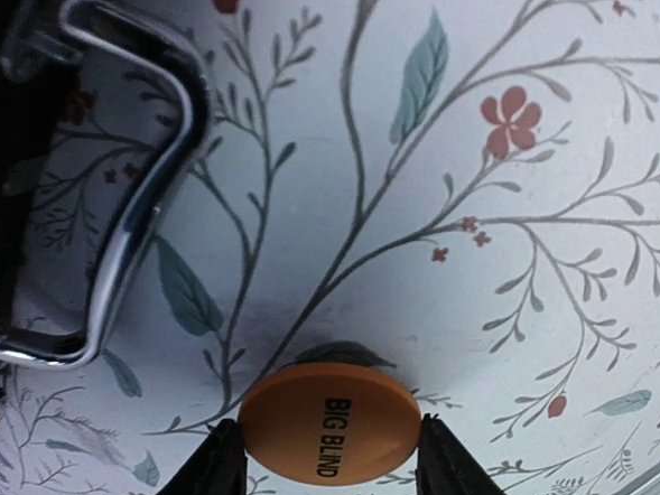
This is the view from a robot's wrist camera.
Quick one: the spot at (455, 89) or the spot at (593, 347), which is farther out from the camera? Tell me briefly.
The spot at (593, 347) is more distant.
I'm wondering how far the spot at (593, 347) is from the spot at (200, 433). Tell me briefly.
I get 0.131 m.
Is the camera more than 0.058 m away from the spot at (633, 263)? Yes or no?
yes
Based on this photo, what's the distance between the spot at (611, 125) and the spot at (455, 89)? Tell me briefly.
That's roughly 0.041 m.
distance camera the spot at (611, 125)
Tell me briefly.
That's 0.070 m.
In this picture, how far from the camera is the spot at (68, 325)? Tell me briefly.
Roughly 0.104 m.
